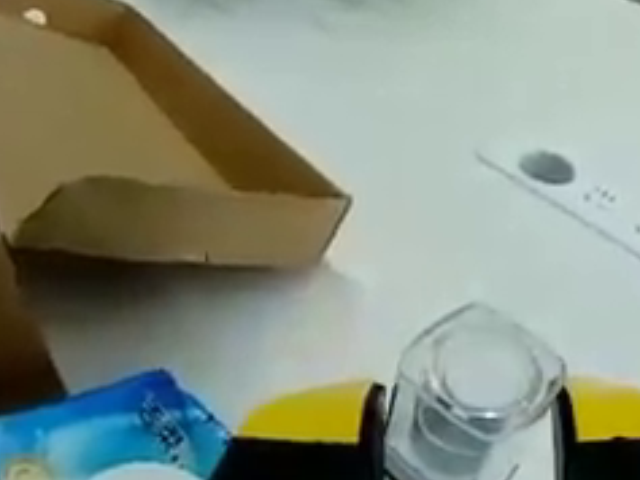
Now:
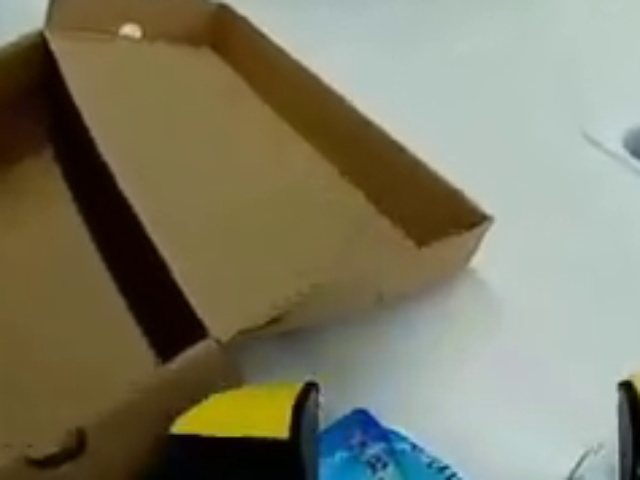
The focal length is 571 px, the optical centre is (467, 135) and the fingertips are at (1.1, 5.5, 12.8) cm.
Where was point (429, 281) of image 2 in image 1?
[282, 266]
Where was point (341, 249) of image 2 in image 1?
[151, 183]
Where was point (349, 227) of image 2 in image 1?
[178, 179]
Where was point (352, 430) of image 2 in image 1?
[144, 391]
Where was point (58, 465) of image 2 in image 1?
out of view
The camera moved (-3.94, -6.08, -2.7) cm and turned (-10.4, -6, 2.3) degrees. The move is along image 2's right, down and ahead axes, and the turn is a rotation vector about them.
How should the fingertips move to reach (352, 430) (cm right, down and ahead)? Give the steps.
Match in image 1: (144, 391)
Lens distortion: significant, but it mostly cancels in the depth
Without the rotation = (144, 391) rotated by (10.4, 6, -2.3) degrees = (243, 276)
Shift in y = 276 - 430 = -154 px
Pixels from centre = 276 - 135 = 141 px
Depth = (focal length * move down - pixels from centre * move ahead) / shift = (571 * (-6.08) - 141 * (-2.7)) / (-154) = (-3471.68 - (-380.7)) / (-154) = -3090.98 / (-154) = 20.1 cm
Right of the camera ≈ -4.6 cm
Down from the camera ≈ 11.7 cm
From the fingertips = (right, down, depth) - fingertips = (-4.6, 11.7, 20.1) - (1.1, 5.5, 12.8) = (-5.7, 6.2, 7.3) cm
Would the fingertips close on that exact spot? no
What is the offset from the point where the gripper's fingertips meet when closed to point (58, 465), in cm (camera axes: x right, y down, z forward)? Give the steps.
Match in image 1: out of view, so can't triangulate
Depth by eye ≈ 13.6 cm
Right of the camera ≈ -14.4 cm
Down from the camera ≈ 11.6 cm
From the fingertips = (right, down, depth) - fingertips = (-14.4, 11.6, 13.6) - (1.1, 5.5, 12.8) = (-15.5, 6.1, 0.8) cm
Would the fingertips close on that exact spot? no
